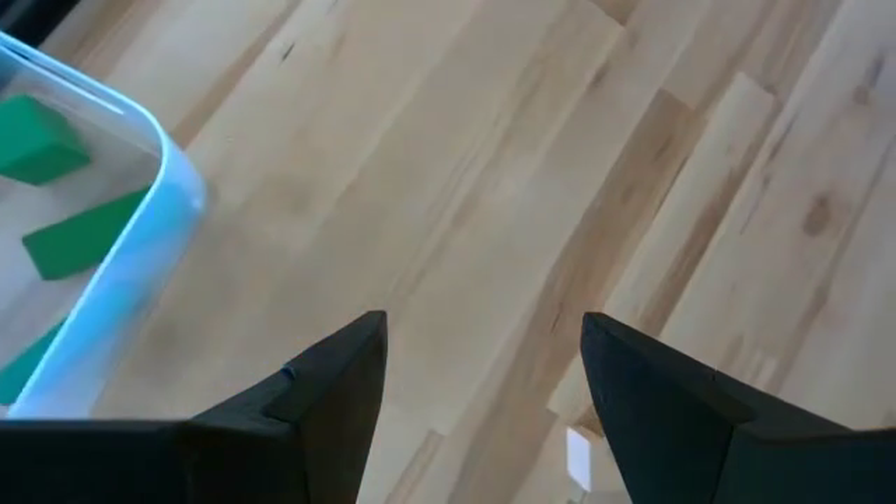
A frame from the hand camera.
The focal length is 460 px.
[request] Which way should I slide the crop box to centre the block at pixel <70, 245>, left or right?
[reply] Left.
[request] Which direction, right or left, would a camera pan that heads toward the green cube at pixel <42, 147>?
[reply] Left.
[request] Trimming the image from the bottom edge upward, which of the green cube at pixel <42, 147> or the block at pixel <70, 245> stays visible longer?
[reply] The green cube.
